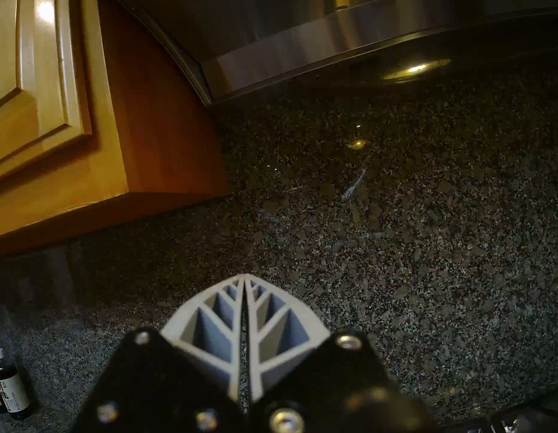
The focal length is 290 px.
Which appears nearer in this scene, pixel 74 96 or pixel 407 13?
pixel 74 96

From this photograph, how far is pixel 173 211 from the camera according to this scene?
53.6 cm

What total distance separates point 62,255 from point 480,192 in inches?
33.02

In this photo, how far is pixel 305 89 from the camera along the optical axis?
461 mm

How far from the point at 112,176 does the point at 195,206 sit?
28.7cm

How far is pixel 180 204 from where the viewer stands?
1.459 feet

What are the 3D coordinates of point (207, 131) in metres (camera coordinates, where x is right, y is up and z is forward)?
(-0.115, 0.137, 0.456)

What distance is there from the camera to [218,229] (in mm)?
520

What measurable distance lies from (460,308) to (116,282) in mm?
641

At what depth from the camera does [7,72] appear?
0.767 ft

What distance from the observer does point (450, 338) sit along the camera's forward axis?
46.1 centimetres

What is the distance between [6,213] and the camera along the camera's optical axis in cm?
27.2

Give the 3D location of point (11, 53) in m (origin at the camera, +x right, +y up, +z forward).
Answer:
(-0.283, 0.175, 0.231)

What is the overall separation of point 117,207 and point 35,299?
23.05 inches

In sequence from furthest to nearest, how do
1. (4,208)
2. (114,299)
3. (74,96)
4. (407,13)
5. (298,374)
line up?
1. (114,299)
2. (407,13)
3. (4,208)
4. (74,96)
5. (298,374)

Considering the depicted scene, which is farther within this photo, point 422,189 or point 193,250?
point 193,250

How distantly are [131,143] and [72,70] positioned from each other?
8.6 cm

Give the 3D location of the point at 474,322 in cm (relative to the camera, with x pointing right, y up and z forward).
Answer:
(31.5, -17.0, 45.3)

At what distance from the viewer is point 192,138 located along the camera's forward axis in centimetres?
39.3

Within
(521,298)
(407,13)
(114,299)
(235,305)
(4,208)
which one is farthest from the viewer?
(114,299)

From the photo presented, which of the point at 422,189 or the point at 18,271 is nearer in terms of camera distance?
the point at 422,189

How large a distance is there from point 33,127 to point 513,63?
0.66 meters

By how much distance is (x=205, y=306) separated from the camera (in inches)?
3.43
